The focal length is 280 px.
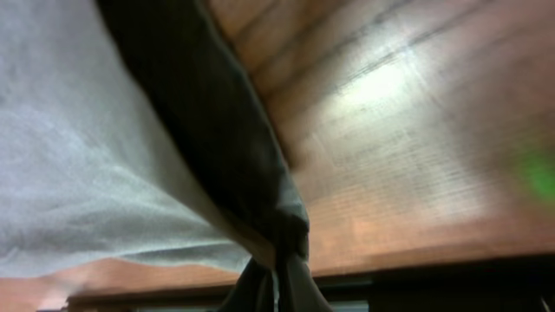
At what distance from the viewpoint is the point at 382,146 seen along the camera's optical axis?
0.310 ft

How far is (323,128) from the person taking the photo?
0.093 metres

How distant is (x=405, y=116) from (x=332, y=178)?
38 millimetres

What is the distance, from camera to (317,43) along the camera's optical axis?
7.2cm

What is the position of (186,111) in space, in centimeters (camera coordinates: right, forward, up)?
(-3.0, 9.5, 1.5)

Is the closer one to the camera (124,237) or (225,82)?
(225,82)

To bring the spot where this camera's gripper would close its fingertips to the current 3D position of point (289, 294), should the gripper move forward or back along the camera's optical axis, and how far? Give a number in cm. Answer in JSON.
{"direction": "back", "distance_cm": 3.5}

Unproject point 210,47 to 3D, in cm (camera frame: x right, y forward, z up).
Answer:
(-1.8, 7.6, 2.9)

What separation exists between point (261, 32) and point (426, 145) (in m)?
0.063

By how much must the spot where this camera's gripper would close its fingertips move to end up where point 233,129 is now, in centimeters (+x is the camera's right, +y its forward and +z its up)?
(-1.4, 0.3, 4.4)

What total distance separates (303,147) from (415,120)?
0.037 m

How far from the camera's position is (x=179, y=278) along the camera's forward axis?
0.257 meters

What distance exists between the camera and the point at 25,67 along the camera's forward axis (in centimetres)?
9.1

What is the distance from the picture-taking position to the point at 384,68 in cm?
7.4

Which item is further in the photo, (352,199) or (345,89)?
(352,199)

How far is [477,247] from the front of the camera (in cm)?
13.3

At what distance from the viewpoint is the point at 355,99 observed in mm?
82

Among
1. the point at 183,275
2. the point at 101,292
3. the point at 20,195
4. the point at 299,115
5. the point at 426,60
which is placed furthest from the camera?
the point at 101,292

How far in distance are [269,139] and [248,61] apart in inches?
1.15

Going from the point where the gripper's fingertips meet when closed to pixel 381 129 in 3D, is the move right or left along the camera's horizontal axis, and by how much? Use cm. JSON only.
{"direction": "right", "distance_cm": 3.4}

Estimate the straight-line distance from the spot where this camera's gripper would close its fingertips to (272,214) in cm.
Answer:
2.8

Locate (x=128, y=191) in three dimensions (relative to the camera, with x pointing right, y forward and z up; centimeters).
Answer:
(-7.2, 13.7, -1.8)

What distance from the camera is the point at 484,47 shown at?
6.6 cm

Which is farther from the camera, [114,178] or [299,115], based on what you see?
[114,178]

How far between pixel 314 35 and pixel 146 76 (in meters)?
0.053

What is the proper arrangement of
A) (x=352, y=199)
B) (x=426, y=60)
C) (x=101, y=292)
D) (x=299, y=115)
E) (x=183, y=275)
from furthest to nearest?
1. (x=101, y=292)
2. (x=183, y=275)
3. (x=352, y=199)
4. (x=299, y=115)
5. (x=426, y=60)
